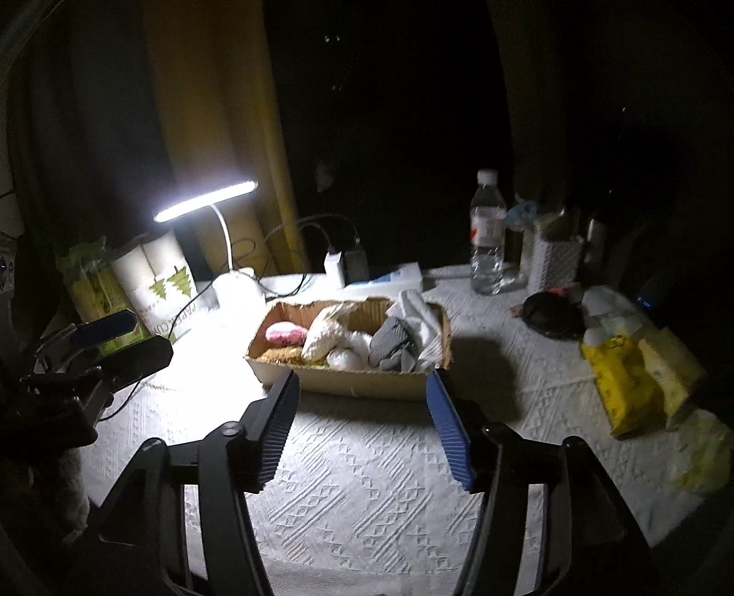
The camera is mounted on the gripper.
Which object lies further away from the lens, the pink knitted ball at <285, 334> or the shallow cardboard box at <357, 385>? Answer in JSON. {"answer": "pink knitted ball"}
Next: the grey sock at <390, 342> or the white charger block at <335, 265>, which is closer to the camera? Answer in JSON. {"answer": "grey sock"}
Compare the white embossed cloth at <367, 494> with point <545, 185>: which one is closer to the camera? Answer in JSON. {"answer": "white embossed cloth at <367, 494>"}
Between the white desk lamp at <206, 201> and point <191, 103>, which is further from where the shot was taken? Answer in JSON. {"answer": "point <191, 103>"}
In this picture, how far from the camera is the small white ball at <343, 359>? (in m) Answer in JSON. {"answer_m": 0.35}
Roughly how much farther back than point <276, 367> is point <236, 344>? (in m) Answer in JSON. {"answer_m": 0.13}
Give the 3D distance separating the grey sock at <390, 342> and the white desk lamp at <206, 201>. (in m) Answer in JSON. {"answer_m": 0.32}
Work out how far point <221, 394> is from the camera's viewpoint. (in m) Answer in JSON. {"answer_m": 0.38}
